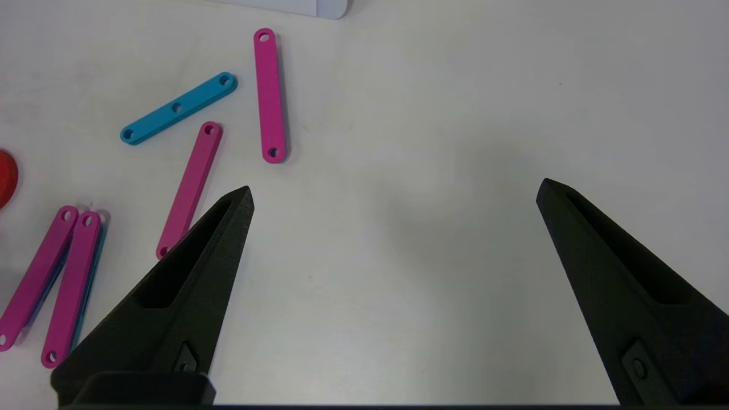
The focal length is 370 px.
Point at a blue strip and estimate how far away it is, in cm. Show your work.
Location: (221, 84)
Endpoints: (122, 140), (235, 77)
Size in pixels = sqrt((235 - 122)^2 + (140 - 77)^2) = 129 px
Real size: about 11.9 cm
Distance from the camera = focal length * real size / size in pixels = 370 * 11.9 / 129 = 34.1 cm
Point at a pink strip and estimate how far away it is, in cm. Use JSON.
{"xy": [211, 131], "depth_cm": 33.6}
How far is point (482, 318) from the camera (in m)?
0.280
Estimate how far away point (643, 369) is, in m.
0.076
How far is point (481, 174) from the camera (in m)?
0.303
